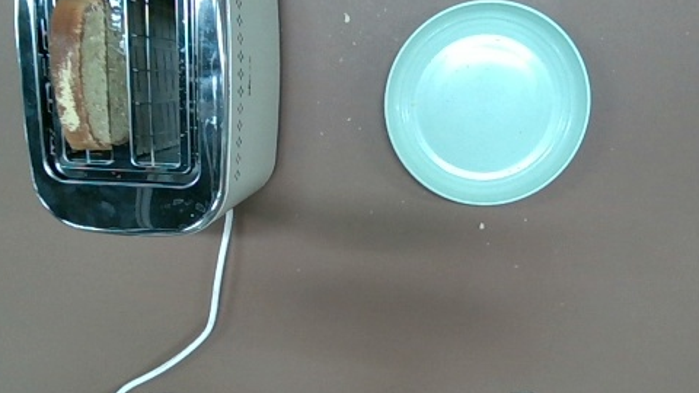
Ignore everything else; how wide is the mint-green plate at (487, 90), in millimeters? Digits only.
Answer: 198
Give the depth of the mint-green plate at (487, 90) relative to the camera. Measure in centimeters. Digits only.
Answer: 56.2
